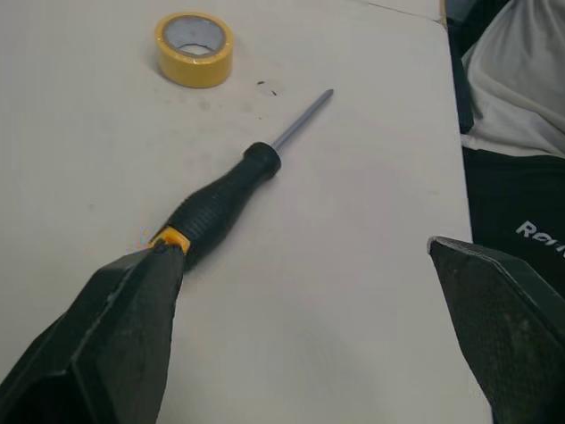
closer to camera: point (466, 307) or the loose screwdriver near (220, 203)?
Point (466, 307)

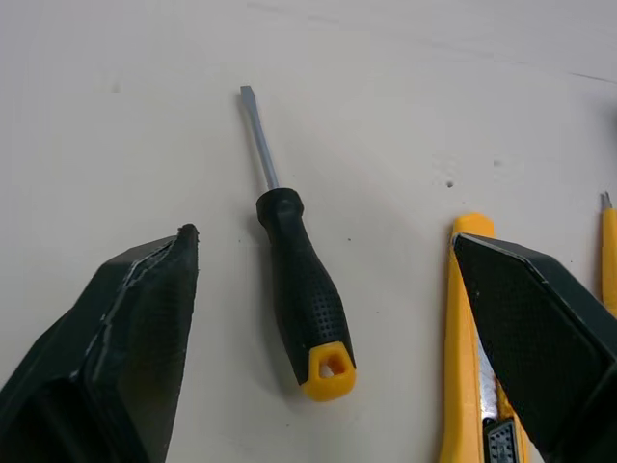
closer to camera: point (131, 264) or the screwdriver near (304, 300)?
Point (131, 264)

